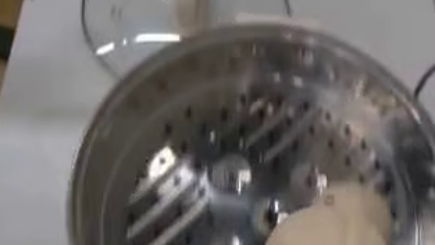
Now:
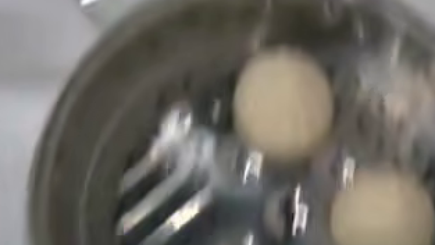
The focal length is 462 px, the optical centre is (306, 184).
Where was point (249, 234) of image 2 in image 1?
[239, 237]
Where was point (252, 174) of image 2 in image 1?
[241, 187]
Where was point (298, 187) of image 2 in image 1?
[278, 198]
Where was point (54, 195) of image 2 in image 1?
[84, 198]
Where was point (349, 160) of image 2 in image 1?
[321, 176]
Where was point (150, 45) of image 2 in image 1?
[161, 83]
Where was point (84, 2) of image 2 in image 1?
[98, 53]
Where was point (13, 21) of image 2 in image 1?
[35, 70]
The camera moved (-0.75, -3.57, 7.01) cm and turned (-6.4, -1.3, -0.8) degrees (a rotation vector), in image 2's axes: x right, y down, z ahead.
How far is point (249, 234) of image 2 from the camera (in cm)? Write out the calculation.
Match in image 1: (239, 237)
Lens distortion: small
Without the rotation = (239, 237) rotated by (6.4, 1.3, 0.8) degrees = (250, 184)
Shift in y = 184 - 234 = -50 px
Pixels from centre = 184 - 184 = 0 px
Depth = (focal length * move down - pixels from centre * move ahead) / shift = (462 * (-3.57) - 0 * 7.01) / (-50) = (-1649.34 - 0) / (-50) = -1649.34 / (-50) = 33.0 cm
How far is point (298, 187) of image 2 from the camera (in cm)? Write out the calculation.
Match in image 1: (278, 198)
Lens distortion: small
Without the rotation = (278, 198) rotated by (6.4, 1.3, 0.8) degrees = (289, 146)
Shift in y = 146 - 187 = -41 px
Pixels from centre = 146 - 184 = -38 px
Depth = (focal length * move down - pixels from centre * move ahead) / shift = (462 * (-3.57) - (-38) * 7.01) / (-41) = (-1649.34 - (-266.38)) / (-41) = -1382.96 / (-41) = 33.7 cm
